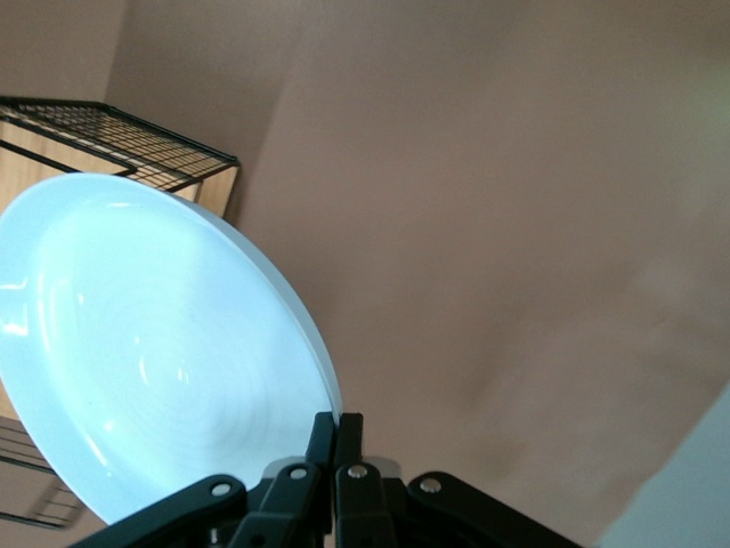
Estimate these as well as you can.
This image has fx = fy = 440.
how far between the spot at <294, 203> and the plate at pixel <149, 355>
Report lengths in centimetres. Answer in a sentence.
As the crow flies, the spot at <294, 203> to the plate at pixel <149, 355> is 35.7 cm.
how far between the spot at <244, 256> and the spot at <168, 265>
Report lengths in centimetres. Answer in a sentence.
As the crow flies, the spot at <244, 256> to the spot at <168, 265> is 3.7 cm.
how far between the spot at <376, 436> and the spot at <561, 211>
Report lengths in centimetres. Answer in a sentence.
As the crow flies, the spot at <376, 436> to the spot at <561, 211> is 40.6 cm.
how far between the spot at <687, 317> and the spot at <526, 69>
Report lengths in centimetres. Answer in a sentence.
As the crow flies, the spot at <687, 317> to the spot at <526, 69> is 41.1 cm.
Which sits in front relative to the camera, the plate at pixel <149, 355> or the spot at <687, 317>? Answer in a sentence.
Between the plate at pixel <149, 355> and the spot at <687, 317>, the lens is nearest to the plate at pixel <149, 355>.
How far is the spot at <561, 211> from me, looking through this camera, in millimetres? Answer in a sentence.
Relative to the camera, the spot at <561, 211> sits at a depth of 542 mm.
